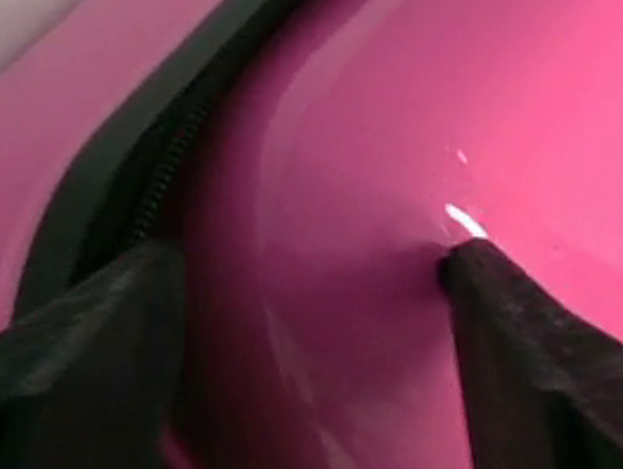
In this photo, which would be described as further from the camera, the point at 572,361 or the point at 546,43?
the point at 546,43

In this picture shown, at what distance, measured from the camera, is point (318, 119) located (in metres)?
0.144

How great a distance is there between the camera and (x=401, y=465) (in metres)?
0.144

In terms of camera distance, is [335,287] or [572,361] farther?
[335,287]

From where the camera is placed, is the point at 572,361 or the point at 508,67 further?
the point at 508,67

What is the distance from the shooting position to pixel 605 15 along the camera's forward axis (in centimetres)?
16.7

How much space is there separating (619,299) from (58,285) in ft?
0.322

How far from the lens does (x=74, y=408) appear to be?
0.334 ft

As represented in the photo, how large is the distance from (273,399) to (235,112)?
4.5 centimetres

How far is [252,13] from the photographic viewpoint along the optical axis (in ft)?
0.532

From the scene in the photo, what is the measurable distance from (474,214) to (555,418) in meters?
0.066

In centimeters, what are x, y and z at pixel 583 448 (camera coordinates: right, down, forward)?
(2.1, 1.6, 7.3)

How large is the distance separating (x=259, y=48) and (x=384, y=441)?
7.0cm

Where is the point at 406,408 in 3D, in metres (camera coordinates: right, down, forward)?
(0.015, 0.026, 0.144)

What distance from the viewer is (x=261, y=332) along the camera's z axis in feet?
0.461

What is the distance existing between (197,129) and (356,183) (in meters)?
0.029

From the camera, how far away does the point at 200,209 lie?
14.5 cm

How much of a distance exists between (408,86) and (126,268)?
5.4 cm

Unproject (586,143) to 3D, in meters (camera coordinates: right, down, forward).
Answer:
(0.049, -0.016, 0.162)

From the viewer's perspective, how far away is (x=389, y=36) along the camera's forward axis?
15.5 centimetres

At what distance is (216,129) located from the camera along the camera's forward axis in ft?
0.490
